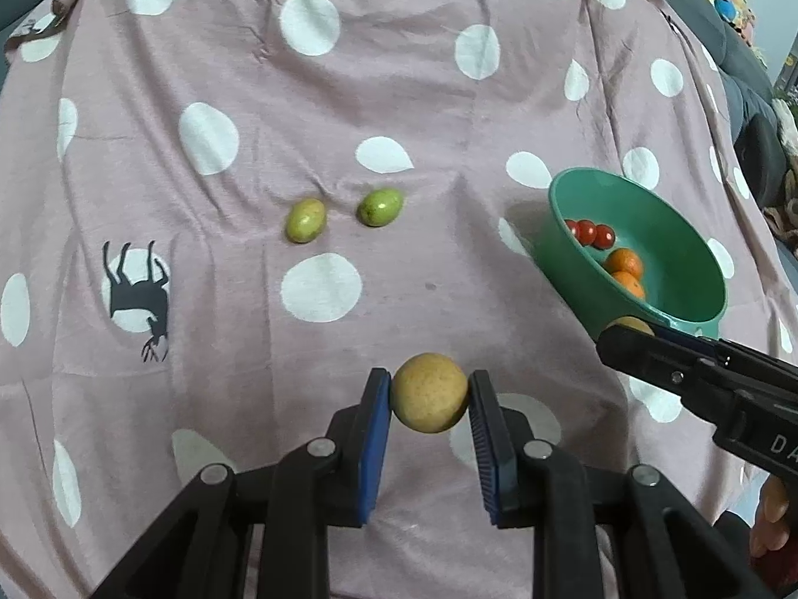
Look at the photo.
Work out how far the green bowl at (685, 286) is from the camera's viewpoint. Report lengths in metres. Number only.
0.33
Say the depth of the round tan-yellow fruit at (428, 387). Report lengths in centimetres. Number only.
10
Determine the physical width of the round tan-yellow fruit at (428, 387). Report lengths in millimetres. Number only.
23
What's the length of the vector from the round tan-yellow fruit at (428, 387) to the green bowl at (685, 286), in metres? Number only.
0.36
